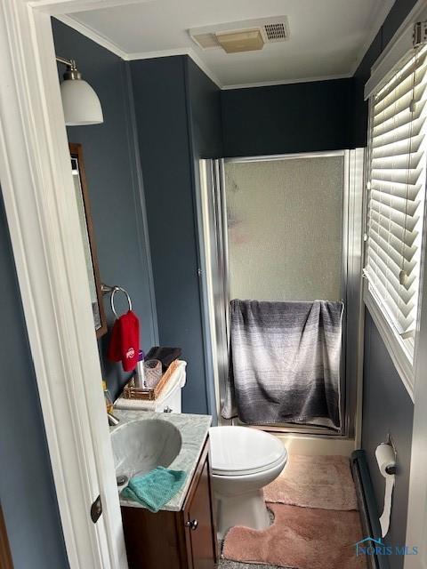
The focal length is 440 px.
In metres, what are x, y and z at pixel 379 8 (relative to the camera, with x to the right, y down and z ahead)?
(0.63, -1.04, 1.66)

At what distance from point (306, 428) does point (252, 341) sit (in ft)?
2.19

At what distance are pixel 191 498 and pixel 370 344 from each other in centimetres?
120

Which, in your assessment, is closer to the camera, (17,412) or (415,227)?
(17,412)

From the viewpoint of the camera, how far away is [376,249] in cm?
199

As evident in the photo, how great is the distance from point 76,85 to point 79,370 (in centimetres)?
85

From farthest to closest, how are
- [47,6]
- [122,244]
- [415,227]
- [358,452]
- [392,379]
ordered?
1. [358,452]
2. [122,244]
3. [392,379]
4. [415,227]
5. [47,6]

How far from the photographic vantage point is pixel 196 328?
2.41 meters

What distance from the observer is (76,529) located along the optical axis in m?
1.03

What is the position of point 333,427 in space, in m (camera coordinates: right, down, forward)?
(0.73, 0.88, 2.70)

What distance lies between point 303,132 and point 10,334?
2.49 metres

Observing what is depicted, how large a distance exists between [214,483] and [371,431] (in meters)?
0.82

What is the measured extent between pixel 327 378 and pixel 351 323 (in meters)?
0.38

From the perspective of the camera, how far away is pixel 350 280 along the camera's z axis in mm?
2428

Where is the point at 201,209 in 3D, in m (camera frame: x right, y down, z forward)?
(-0.06, -0.40, 2.32)

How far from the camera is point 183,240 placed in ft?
7.52

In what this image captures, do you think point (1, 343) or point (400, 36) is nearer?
point (1, 343)

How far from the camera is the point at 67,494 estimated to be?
100cm

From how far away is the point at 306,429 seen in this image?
2.77 metres

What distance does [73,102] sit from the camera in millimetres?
1287

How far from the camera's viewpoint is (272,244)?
8.40 feet

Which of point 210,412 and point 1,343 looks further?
point 210,412

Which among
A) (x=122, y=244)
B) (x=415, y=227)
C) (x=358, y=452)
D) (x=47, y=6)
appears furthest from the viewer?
(x=358, y=452)
